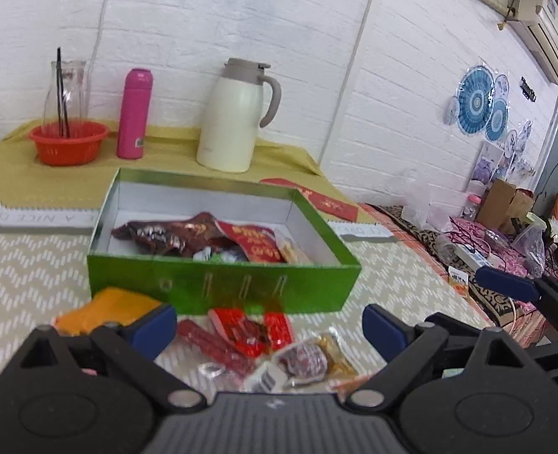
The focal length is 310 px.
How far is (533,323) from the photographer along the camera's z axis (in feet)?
2.67

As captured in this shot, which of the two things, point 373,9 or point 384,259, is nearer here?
point 384,259

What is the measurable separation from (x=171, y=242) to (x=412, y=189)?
0.89 m

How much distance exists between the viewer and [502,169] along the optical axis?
135.1 cm

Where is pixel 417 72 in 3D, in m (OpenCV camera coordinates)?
(0.462, -0.516, 0.875)

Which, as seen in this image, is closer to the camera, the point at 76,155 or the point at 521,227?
the point at 76,155

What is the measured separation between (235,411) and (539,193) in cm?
263.1

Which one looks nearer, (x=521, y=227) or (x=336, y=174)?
(x=336, y=174)

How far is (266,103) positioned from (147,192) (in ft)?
1.53

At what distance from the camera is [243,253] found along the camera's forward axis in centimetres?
35.5

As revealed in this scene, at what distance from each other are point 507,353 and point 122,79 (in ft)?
2.54

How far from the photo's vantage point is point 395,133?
97.0 centimetres

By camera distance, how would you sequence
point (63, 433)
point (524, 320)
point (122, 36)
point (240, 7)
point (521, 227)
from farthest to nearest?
point (521, 227)
point (524, 320)
point (240, 7)
point (122, 36)
point (63, 433)

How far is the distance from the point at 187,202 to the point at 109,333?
1.239 feet

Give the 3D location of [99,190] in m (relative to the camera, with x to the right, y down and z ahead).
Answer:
(-0.296, -0.061, 0.451)

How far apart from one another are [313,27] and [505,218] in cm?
123.3

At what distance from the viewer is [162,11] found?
54.4 centimetres

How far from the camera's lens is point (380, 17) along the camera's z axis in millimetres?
732

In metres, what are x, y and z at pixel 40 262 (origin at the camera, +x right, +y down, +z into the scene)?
(-0.270, 0.039, 0.275)

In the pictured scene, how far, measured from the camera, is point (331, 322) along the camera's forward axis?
0.34m

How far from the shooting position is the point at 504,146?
1.27 metres

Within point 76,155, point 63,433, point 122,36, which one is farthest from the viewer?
point 122,36

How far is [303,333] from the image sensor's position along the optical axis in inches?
12.32
